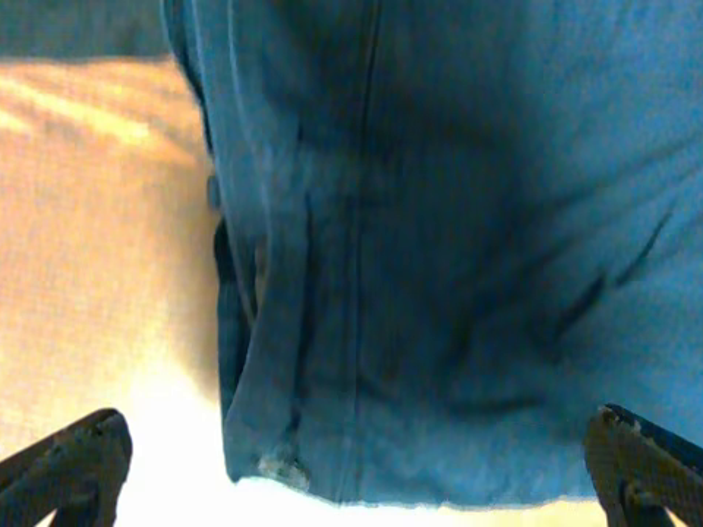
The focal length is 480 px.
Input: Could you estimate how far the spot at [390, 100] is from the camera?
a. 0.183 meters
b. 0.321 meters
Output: a
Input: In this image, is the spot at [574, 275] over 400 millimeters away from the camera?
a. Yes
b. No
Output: b
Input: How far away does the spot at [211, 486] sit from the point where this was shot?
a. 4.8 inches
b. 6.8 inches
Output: b
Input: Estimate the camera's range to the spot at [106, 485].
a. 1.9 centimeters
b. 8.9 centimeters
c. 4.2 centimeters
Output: b
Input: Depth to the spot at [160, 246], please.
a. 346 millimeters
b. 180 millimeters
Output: b
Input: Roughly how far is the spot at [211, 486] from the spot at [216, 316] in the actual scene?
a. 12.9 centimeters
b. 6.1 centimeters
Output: b
